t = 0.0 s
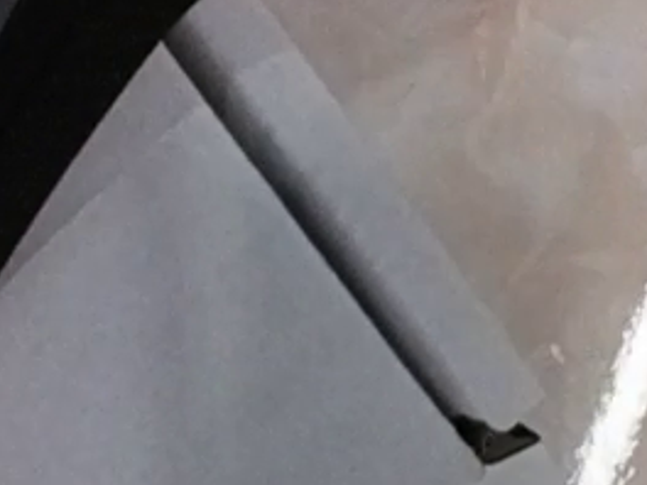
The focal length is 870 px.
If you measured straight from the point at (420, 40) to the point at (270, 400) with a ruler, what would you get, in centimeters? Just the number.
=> 6.1
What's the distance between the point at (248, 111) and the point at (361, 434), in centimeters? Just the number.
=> 3.4
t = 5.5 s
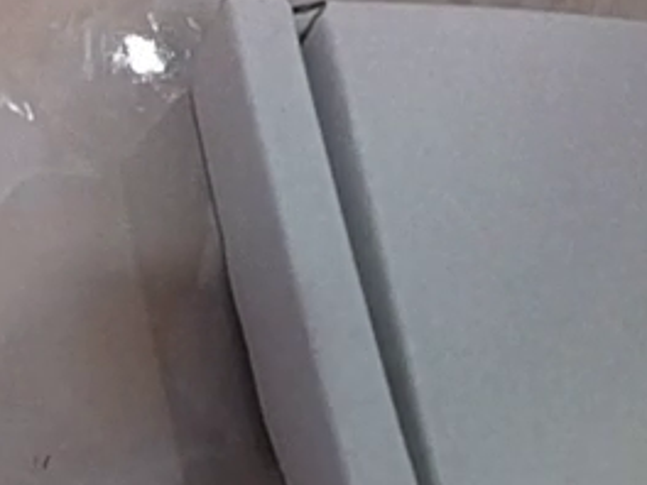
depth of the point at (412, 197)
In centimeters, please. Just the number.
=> 10.0
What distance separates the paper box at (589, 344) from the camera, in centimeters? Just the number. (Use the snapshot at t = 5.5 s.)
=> 10.7
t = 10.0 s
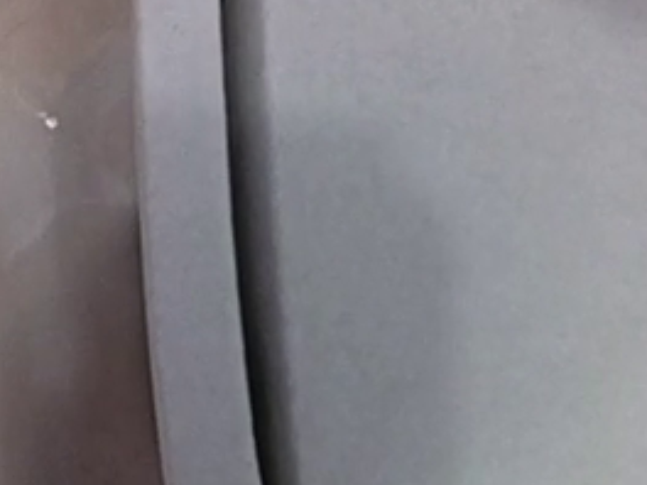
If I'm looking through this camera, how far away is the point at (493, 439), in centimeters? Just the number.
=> 8.1
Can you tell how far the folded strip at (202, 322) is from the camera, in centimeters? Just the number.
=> 7.4
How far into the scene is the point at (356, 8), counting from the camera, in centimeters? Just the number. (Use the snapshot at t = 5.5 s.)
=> 10.4
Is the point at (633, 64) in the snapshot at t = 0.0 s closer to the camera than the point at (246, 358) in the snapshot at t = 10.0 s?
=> nope
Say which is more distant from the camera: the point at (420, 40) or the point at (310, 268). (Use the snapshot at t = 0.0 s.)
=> point at (420, 40)
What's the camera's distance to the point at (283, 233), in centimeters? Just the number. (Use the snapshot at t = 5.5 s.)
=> 9.5
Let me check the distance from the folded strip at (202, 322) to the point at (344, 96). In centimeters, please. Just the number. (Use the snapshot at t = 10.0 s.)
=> 2.5
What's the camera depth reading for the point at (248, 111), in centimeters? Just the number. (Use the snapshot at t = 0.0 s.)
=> 8.8
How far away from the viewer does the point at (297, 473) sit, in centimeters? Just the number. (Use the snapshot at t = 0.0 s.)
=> 8.0
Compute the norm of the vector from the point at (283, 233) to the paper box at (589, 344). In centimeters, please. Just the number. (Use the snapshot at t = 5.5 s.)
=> 4.3
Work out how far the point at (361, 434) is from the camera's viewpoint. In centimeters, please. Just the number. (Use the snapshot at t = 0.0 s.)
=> 8.2
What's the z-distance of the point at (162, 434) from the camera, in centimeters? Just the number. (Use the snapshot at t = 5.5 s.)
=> 10.8
